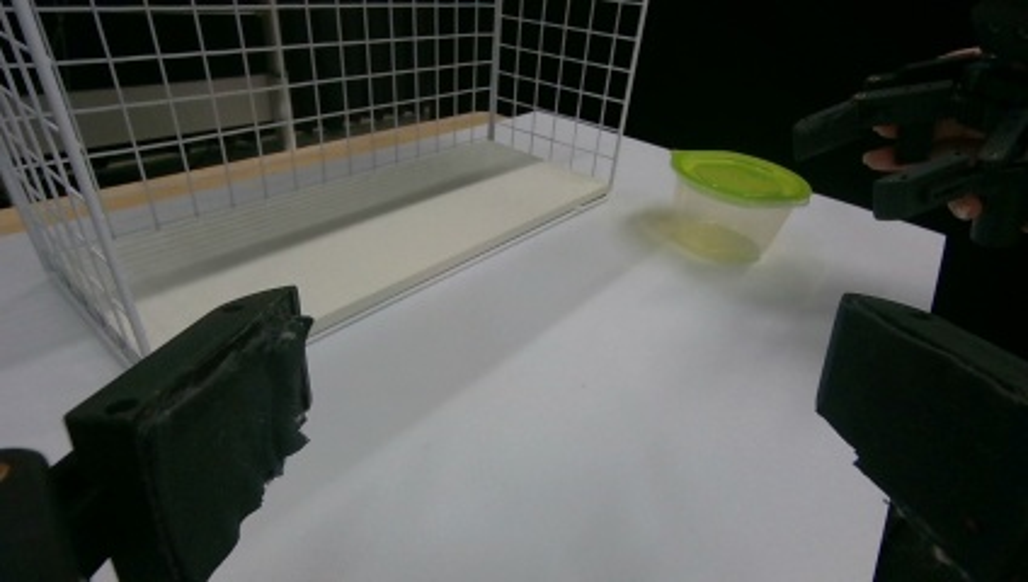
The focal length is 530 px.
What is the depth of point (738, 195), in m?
0.371
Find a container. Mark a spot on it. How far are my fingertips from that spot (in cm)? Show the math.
Where the fingertips would meet: pixel (558, 326), depth ~ 11.4 cm
Container: pixel (740, 192), depth ~ 37.3 cm
Forward = object depth - fingertip depth = 37.3 - 11.4 = 25.9 cm
Right of the fingertips ~ 15.1 cm
Down from the fingertips ~ -7.8 cm
Total distance = sqrt(forward**2 + right**2 + down**2) = sqrt(25.9**2 + 15.1**2 + (-7.8)**2) = 31.0 cm
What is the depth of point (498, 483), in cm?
22.7
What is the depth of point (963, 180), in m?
0.252
